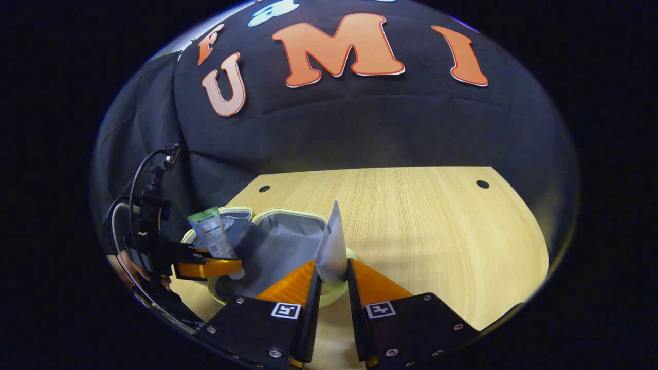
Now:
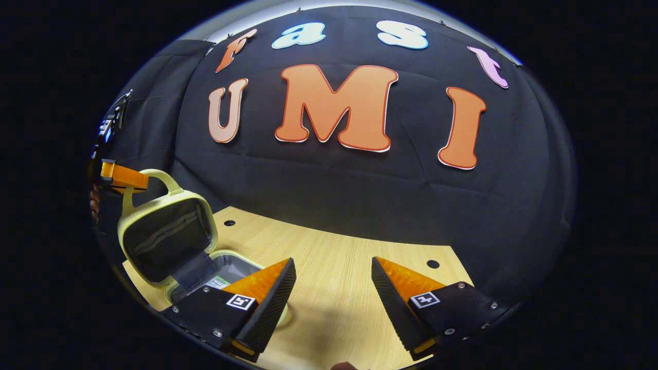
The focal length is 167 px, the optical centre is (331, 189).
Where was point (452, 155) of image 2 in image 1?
[464, 74]
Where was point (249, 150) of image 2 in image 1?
[263, 108]
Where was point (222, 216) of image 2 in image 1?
[254, 185]
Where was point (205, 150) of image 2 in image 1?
[218, 129]
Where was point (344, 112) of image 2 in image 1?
[349, 48]
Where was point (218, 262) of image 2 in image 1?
[263, 227]
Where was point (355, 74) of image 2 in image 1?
[346, 21]
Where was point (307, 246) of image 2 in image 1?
[350, 186]
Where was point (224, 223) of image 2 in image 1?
[258, 190]
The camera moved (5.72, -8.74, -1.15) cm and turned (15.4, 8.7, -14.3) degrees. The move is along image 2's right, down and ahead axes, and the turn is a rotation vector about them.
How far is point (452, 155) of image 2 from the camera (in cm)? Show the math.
In image 1: (464, 74)
Lens distortion: too large to triangulate
Depth by eye: about 39.2 cm
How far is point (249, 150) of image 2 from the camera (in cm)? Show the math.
In image 1: (263, 108)
Lens distortion: too large to triangulate
Depth by eye: about 54.4 cm
